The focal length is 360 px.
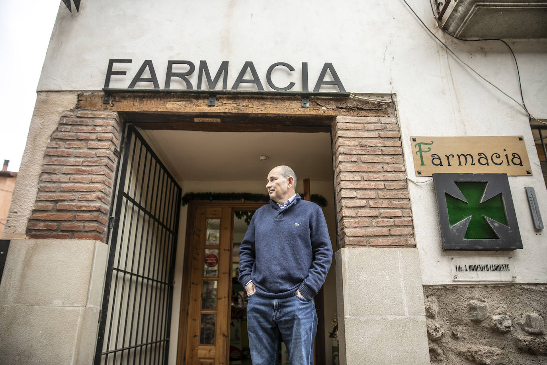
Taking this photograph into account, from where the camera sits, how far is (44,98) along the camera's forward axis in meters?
3.30

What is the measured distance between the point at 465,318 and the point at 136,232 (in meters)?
3.18

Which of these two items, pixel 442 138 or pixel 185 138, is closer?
pixel 442 138

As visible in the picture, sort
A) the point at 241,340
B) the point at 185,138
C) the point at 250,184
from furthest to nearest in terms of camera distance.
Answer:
the point at 241,340 > the point at 250,184 > the point at 185,138

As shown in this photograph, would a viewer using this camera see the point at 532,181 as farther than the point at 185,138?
No

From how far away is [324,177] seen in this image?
5625 millimetres

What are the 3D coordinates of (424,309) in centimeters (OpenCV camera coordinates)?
(116, 97, 278)

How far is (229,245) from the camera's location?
5.39 meters

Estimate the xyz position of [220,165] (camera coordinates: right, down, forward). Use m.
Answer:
(-0.74, -0.23, 5.11)

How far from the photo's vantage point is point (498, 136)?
127 inches

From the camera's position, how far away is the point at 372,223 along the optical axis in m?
2.94

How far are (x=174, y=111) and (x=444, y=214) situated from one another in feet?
8.10

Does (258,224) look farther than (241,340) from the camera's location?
No

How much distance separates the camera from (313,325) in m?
2.44

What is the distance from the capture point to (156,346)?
450cm

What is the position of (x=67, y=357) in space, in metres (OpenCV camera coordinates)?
(-1.46, 1.24, 2.58)

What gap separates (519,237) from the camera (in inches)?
114

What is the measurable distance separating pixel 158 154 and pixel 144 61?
4.87ft

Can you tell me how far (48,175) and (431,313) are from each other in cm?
327

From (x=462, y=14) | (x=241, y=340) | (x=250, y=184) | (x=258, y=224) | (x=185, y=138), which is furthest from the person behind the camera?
(x=241, y=340)

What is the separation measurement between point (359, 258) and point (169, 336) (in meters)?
3.30

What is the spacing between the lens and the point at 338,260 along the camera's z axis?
9.87 ft

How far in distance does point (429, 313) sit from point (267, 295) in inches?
51.5
